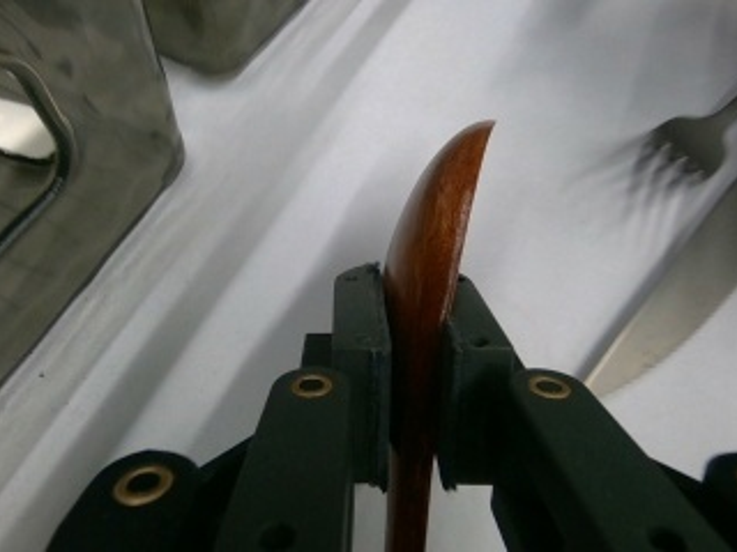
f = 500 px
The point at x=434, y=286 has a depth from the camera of 7.8 cm.
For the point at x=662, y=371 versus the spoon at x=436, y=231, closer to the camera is the spoon at x=436, y=231.
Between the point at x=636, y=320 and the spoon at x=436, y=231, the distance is 8.6 cm.
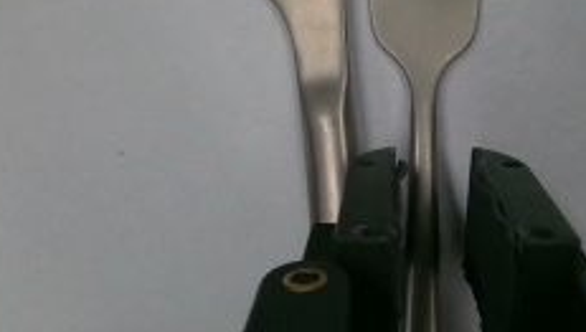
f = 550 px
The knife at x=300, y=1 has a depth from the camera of 11.3 cm.
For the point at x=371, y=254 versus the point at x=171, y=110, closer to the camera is the point at x=371, y=254.
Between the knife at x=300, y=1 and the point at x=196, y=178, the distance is 4.2 cm.
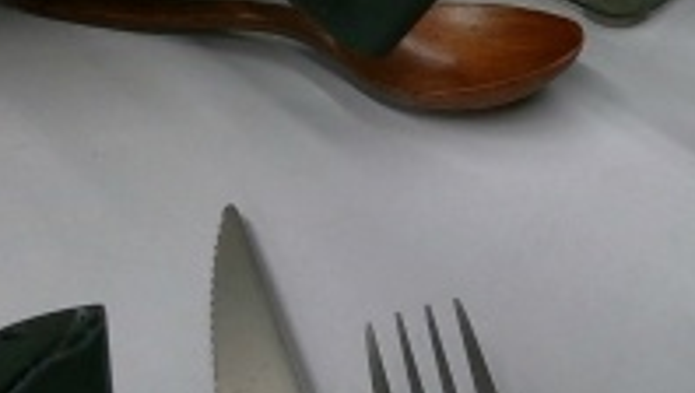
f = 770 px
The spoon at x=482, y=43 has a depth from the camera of 19.4 cm.
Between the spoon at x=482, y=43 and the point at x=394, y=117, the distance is 2.9 cm.
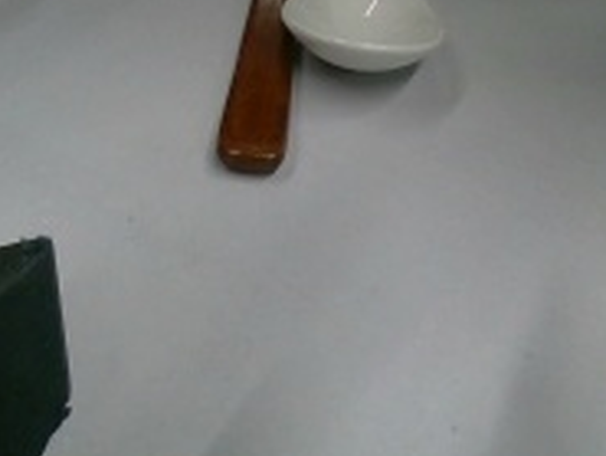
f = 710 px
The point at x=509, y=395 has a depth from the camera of 13.8 cm.
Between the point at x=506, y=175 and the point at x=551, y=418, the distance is 6.3 cm.
